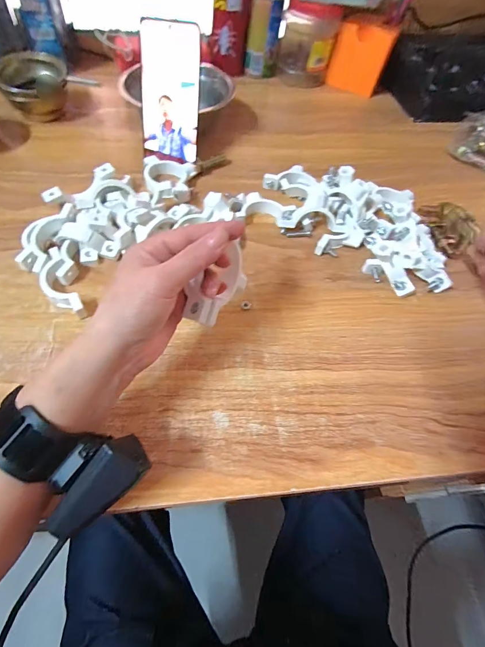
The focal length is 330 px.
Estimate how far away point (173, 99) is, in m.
0.427
